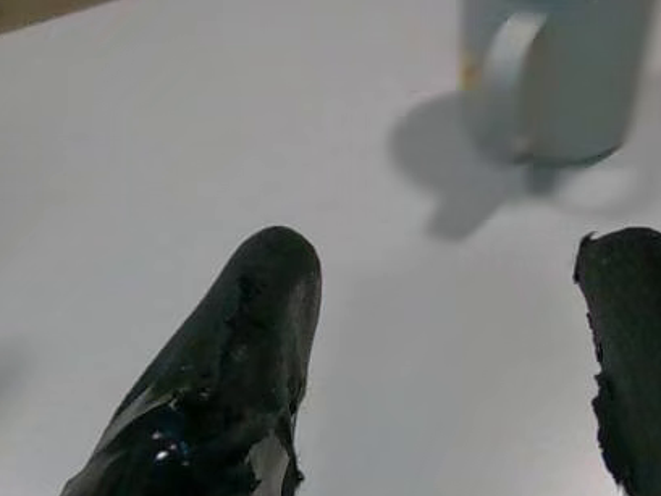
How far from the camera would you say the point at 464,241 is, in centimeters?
about 24.3 cm
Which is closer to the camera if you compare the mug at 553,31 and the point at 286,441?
the point at 286,441
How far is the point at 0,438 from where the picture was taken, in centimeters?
about 21.3 cm
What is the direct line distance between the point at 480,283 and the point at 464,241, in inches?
about 0.9 in
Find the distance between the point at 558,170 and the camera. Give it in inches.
about 10.4 in
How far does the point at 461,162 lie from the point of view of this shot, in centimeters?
about 27.6 cm
